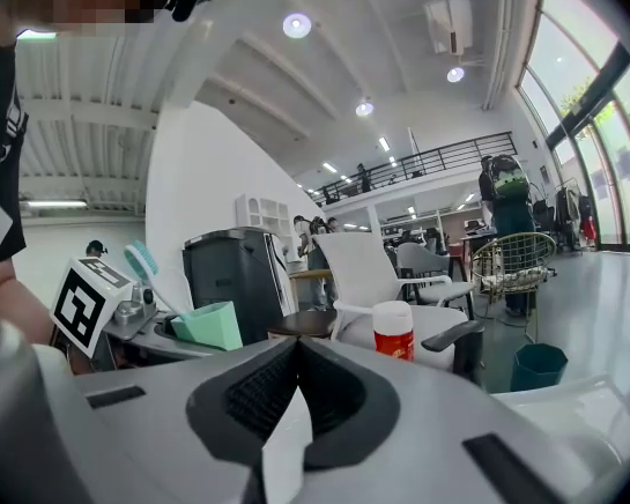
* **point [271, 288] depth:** 120 centimetres.
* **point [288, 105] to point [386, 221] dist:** 530 centimetres.
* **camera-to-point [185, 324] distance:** 13 centimetres.
